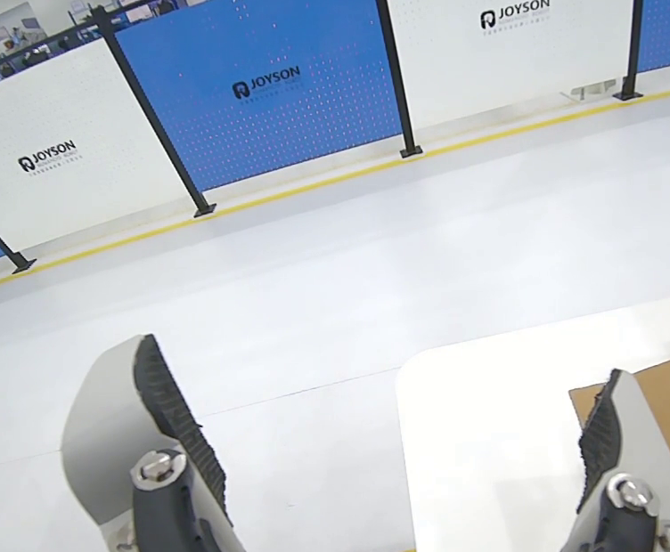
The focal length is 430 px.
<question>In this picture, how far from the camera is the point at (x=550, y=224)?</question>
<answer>74.1 in</answer>
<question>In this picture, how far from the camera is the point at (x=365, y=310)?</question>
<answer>69.7 in</answer>
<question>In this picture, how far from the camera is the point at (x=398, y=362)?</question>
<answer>58.4 in</answer>
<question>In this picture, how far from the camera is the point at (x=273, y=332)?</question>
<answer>72.0 in</answer>
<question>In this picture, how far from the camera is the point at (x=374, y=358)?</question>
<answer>60.6 in</answer>
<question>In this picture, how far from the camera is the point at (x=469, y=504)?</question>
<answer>12.7 in</answer>
